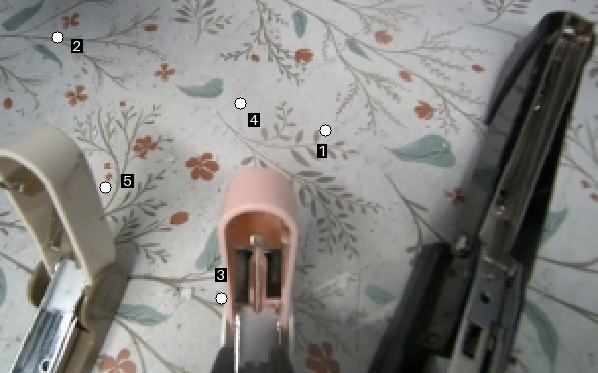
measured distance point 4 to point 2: 13.6 centimeters
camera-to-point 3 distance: 13.0 centimeters
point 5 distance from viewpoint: 14.3 centimeters
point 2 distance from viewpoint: 17.7 centimeters
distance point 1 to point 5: 12.4 centimeters
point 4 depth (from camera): 17.2 centimeters
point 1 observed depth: 17.1 centimeters
